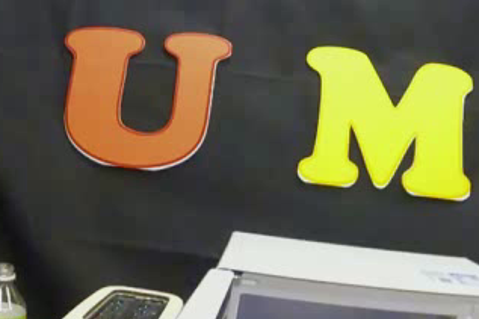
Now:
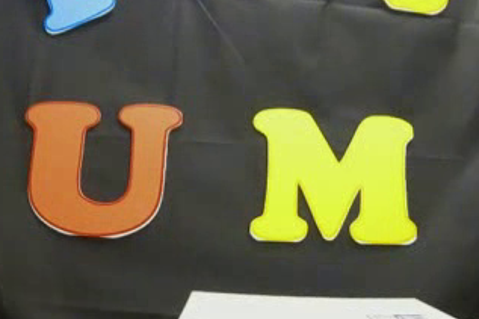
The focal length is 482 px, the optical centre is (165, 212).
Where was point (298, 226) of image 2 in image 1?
[348, 170]
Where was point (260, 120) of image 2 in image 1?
[314, 57]
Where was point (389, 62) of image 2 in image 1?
[450, 11]
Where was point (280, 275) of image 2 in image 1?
[328, 222]
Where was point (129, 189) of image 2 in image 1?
[172, 120]
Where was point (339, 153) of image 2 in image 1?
[395, 98]
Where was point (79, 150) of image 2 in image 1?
[121, 77]
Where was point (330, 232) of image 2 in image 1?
[381, 179]
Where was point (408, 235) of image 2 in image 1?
[462, 190]
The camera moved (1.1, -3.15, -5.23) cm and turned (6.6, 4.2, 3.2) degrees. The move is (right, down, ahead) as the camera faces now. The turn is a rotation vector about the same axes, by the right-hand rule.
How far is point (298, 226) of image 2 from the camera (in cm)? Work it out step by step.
Same point in image 1: (348, 170)
Lens distortion: too large to triangulate
Depth ≈ 90.7 cm
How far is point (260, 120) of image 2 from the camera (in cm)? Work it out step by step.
Same point in image 1: (314, 57)
Lens distortion: too large to triangulate
Depth ≈ 92.6 cm
